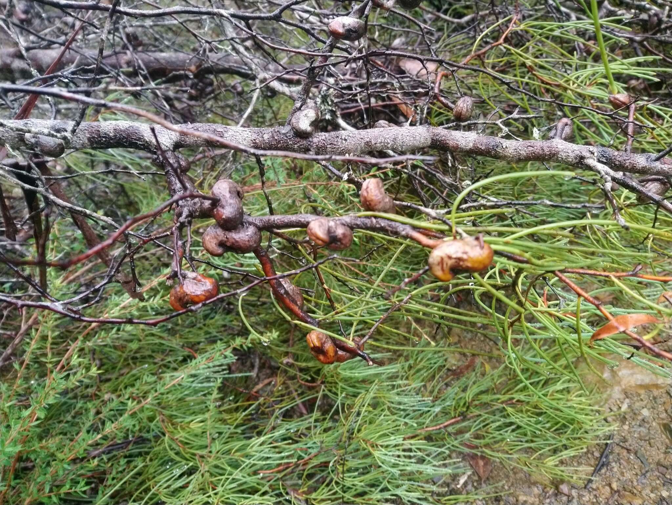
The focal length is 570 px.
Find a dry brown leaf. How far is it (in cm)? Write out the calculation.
Pixel: (623, 324)
Edge pixels: (591, 336), (652, 315)
Span in pixels = sqrt((652 - 591)^2 + (336 - 315)^2) = 65 px
True span ≈ 3.1 cm
Distance = focal length * true span / span in pixels = 570 * 3.1 / 65 = 27.2 cm
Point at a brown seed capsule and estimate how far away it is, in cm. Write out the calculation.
Pixel: (459, 258)
Edge pixels: (429, 264), (492, 250)
Span in pixels = sqrt((492 - 429)^2 + (264 - 250)^2) = 65 px
True span ≈ 2.6 cm
Distance = focal length * true span / span in pixels = 570 * 2.6 / 65 = 22.8 cm
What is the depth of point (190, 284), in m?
0.284
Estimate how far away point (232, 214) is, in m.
0.284
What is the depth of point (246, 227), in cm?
29.0
